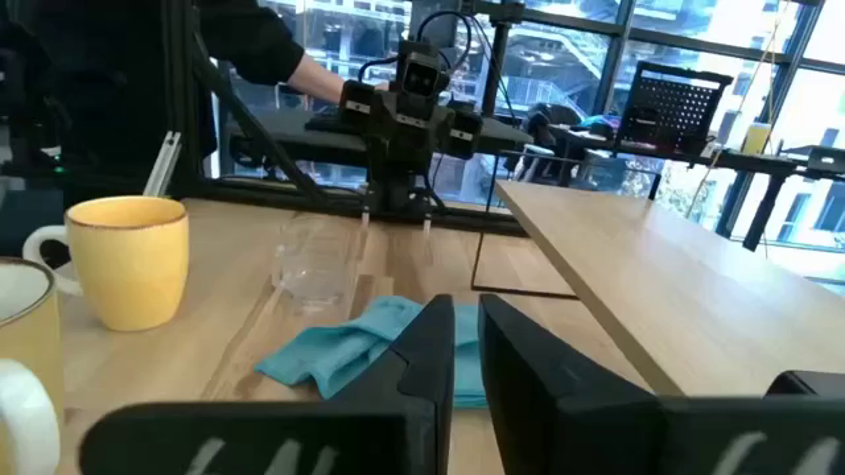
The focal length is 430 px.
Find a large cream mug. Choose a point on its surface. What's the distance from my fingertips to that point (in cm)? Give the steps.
Where the fingertips would meet: at (472, 311), depth ≈ 10.9 cm
Large cream mug: at (124, 231), depth ≈ 33.2 cm
Ahead = object depth - fingertip depth = 33.2 - 10.9 = 22.3 cm
Right of the fingertips ≈ -25.1 cm
Down from the fingertips ≈ -2.4 cm
Straight-line distance = √(ahead² + right² + down²) = √(22.3² + (-25.1)² + (-2.4)²) = 33.7 cm
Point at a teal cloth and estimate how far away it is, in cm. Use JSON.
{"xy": [330, 354], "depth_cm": 35.9}
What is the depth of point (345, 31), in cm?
313.2
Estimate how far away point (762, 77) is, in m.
3.740
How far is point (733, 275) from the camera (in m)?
0.303
